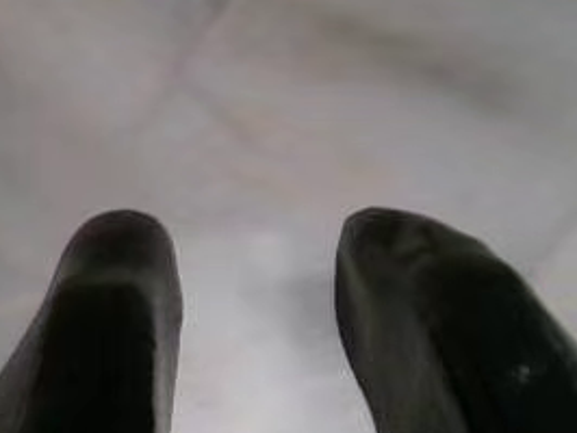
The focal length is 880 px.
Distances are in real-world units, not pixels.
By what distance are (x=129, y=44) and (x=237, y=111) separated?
10.1cm

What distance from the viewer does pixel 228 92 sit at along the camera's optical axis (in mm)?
693

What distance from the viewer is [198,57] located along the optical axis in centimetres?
69.1

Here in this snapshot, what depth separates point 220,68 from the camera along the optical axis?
0.693 m

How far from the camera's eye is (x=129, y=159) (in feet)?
2.187

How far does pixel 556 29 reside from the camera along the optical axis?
0.825 metres

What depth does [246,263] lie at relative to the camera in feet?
2.224

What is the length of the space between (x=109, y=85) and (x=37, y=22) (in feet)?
0.253

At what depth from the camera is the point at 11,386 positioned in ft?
0.216

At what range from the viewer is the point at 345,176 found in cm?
71.0

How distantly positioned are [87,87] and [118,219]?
1.962ft

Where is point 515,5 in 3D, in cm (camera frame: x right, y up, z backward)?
(20.0, 19.0, -81.4)

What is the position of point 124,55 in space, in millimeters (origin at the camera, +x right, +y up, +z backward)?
(-130, 126, -677)

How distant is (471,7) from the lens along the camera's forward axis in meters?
0.796

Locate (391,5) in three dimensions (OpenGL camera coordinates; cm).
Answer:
(8.5, 17.9, -75.9)
